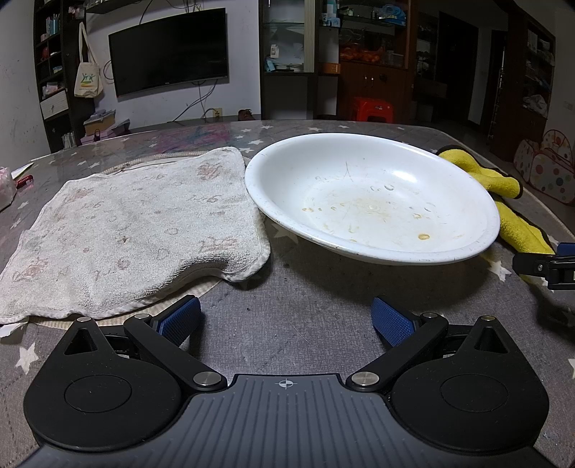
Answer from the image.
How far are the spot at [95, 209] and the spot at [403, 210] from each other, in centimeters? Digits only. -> 34.6
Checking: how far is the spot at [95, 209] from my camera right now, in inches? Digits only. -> 10.5
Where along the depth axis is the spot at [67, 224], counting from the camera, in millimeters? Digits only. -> 242
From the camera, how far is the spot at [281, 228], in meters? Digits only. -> 0.228
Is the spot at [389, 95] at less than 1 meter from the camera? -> no
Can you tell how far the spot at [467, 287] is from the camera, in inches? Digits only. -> 6.7
